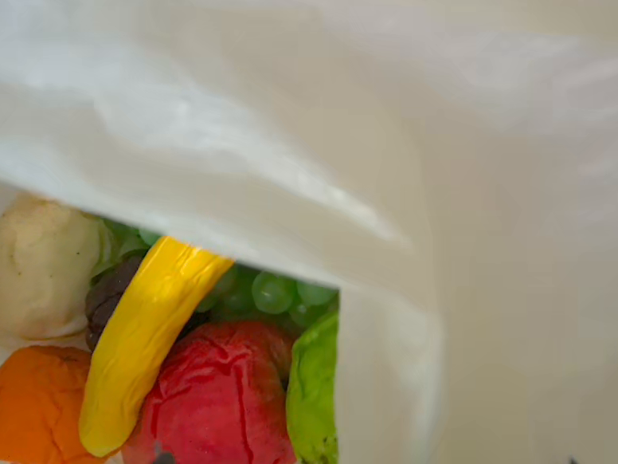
**Question:** Measure the straight-line distance from the spot at pixel (283, 462) to the spot at pixel (85, 411). In centimeters, please. Number only.
**Answer:** 8.9

**Question:** Can you see whether the spot at pixel (104, 277) or the spot at pixel (131, 341) is farther from the camera?
**Answer:** spot at pixel (104, 277)

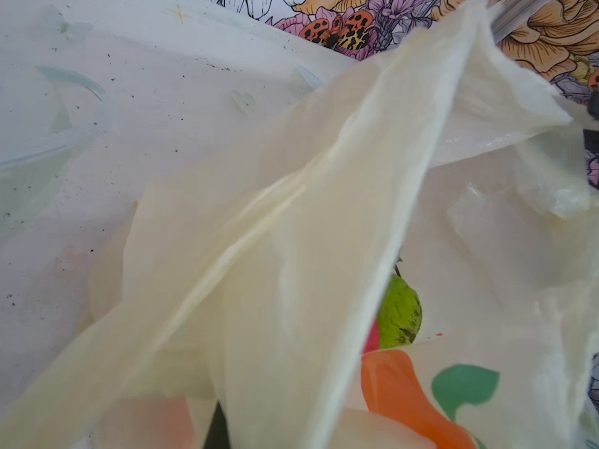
**Question:** Measure the straight-line distance from the spot at pixel (135, 123) to the spot at pixel (232, 107). In centimeters, please. Number only.
**Answer:** 12.3

**Question:** Can you see whether the spot at pixel (305, 15) or the spot at pixel (135, 123) is farther from the camera?
**Answer:** spot at pixel (305, 15)

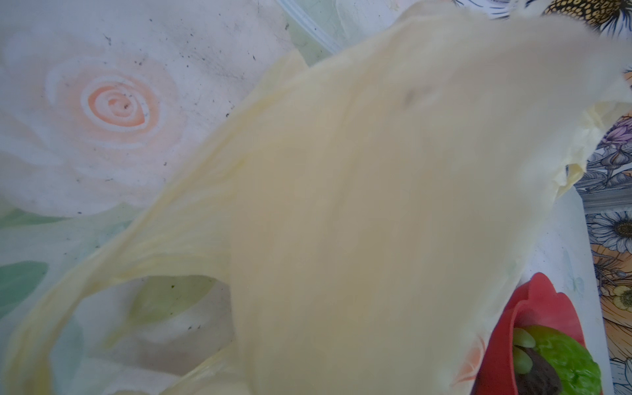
**Question:** Measure the straight-line distance from the spot at pixel (104, 236) to the spot at pixel (175, 370). In centimeters, please. Number only.
**Answer:** 7.6

**Question:** Can you see whether the spot at pixel (86, 162) or the spot at pixel (545, 345) is farther from the camera?
**Answer:** spot at pixel (545, 345)

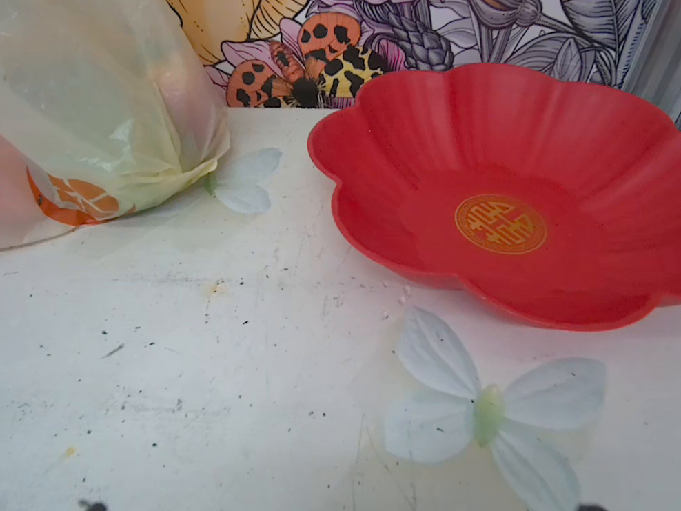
**Question:** Measure the straight-line distance from the spot at pixel (403, 325) to the spot at pixel (378, 447). In centimeters, please. Number only.
**Answer:** 6.8

**Question:** Can you see whether the spot at pixel (481, 294) or the spot at pixel (642, 38) is farther from the camera?
**Answer:** spot at pixel (642, 38)

